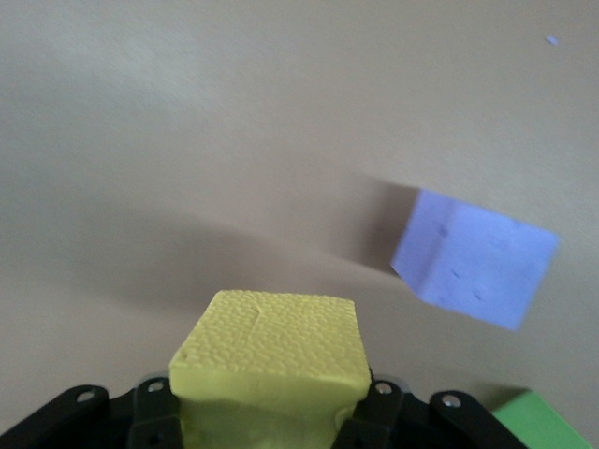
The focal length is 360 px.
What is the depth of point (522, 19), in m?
0.228
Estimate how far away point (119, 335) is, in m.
0.272
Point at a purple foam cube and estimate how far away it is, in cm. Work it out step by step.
Location: (471, 261)
Opposite edges: (454, 311), (489, 210)
Size in the image = √((489 − 454)² + (311 − 210)²) = 107 px
True size ≈ 5.9 cm
Depth = focal length × true size ÷ size in the image = 360 × 5.9 ÷ 107 = 19.9 cm
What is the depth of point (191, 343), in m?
0.117
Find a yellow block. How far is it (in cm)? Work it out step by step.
Location: (269, 371)
Opposite edges: (170, 369), (369, 369)
Size in the image = 369 − 170 = 199 px
True size ≈ 6.0 cm
Depth = focal length × true size ÷ size in the image = 360 × 6.0 ÷ 199 = 10.9 cm
